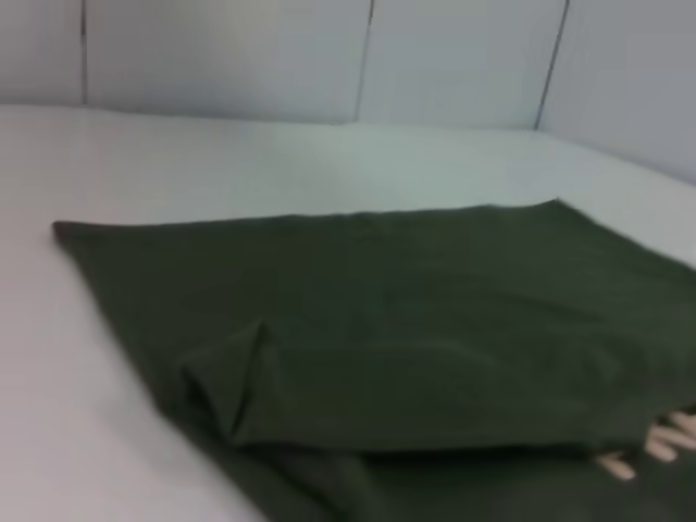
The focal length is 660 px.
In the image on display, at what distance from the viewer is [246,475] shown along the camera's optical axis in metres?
0.272

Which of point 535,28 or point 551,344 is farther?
point 535,28

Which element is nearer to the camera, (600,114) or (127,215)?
(127,215)

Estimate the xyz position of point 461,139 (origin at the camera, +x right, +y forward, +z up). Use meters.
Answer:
(0.185, 1.015, 0.192)

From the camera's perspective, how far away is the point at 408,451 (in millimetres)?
303

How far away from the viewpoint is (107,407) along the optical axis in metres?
0.307

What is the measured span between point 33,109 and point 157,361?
0.595 metres

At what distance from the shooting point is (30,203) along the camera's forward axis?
527mm

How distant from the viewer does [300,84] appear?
0.963 m

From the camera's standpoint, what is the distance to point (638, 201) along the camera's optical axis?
2.678ft

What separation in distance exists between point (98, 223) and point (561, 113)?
88.2cm

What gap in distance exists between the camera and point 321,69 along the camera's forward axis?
3.168ft

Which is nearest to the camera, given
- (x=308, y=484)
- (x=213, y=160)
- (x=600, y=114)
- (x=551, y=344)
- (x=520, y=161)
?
(x=308, y=484)

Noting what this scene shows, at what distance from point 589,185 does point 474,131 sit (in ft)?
0.937

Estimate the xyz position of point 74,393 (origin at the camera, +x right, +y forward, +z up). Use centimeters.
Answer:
(-12.5, 31.3, -6.0)

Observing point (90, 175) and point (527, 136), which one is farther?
point (527, 136)

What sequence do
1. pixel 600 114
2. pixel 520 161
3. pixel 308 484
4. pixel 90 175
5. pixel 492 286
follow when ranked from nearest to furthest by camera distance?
pixel 308 484 < pixel 492 286 < pixel 90 175 < pixel 520 161 < pixel 600 114

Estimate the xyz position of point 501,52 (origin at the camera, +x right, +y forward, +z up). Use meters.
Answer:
(0.261, 1.082, 0.346)

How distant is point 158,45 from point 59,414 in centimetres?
67.7

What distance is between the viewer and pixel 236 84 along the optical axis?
926 millimetres

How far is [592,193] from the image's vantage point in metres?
0.822

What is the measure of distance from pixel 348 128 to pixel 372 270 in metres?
0.520

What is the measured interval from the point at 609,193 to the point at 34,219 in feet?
2.164
